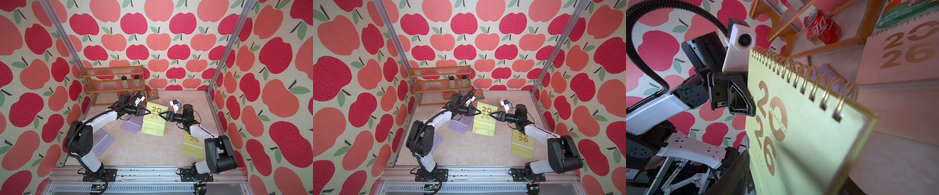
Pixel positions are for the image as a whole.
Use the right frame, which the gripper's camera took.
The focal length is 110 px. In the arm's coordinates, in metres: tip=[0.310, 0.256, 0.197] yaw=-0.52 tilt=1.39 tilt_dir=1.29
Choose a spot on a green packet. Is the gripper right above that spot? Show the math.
Green packet: at (905, 15)
Going straight down, the gripper lands at: (783, 157)
Offset right in the picture ~ 0.202 m
Offset up in the picture ~ 0.238 m
Picture right, in the arm's axes = (cos(yaw), sin(yaw)) = (cos(-0.52), sin(-0.52)) = (0.868, -0.497)
Picture up, in the arm's axes = (-sin(yaw), cos(yaw)) = (0.497, 0.868)
Move = offset right * picture right + offset up * picture up = 0.202 * (0.868, -0.497) + 0.238 * (0.497, 0.868) = (0.294, 0.106) m
Target = tip + move = (0.310, 0.256) + (0.294, 0.106) = (0.604, 0.362) m
Distance to move = sqrt(0.294**2 + 0.106**2) = 0.313 m
Lined up (within 0.02 m)? 0.313 >= 0.02, so no
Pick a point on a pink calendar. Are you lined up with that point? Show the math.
Pink calendar: at (897, 50)
Going straight down, the gripper lands at: (783, 157)
Offset right in the picture ~ 0.150 m
Offset up in the picture ~ 0.179 m
Picture right, in the arm's axes = (cos(yaw), sin(yaw)) = (cos(-0.52), sin(-0.52)) = (0.868, -0.497)
Picture up, in the arm's axes = (-sin(yaw), cos(yaw)) = (0.497, 0.868)
Move = offset right * picture right + offset up * picture up = 0.150 * (0.868, -0.497) + 0.179 * (0.497, 0.868) = (0.219, 0.081) m
Target = tip + move = (0.310, 0.256) + (0.219, 0.081) = (0.529, 0.337) m
Distance to move = sqrt(0.219**2 + 0.081**2) = 0.233 m
Lined up (within 0.02 m)? 0.233 >= 0.02, so no
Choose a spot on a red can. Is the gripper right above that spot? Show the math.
Red can: at (822, 27)
Going straight down, the gripper lands at: (783, 157)
Offset right in the picture ~ 0.084 m
Offset up in the picture ~ 0.359 m
Picture right, in the arm's axes = (cos(yaw), sin(yaw)) = (cos(-0.52), sin(-0.52)) = (0.868, -0.497)
Picture up, in the arm's axes = (-sin(yaw), cos(yaw)) = (0.497, 0.868)
Move = offset right * picture right + offset up * picture up = 0.084 * (0.868, -0.497) + 0.359 * (0.497, 0.868) = (0.251, 0.270) m
Target = tip + move = (0.310, 0.256) + (0.251, 0.270) = (0.561, 0.526) m
Distance to move = sqrt(0.251**2 + 0.270**2) = 0.369 m
Lined up (within 0.02 m)? 0.369 >= 0.02, so no
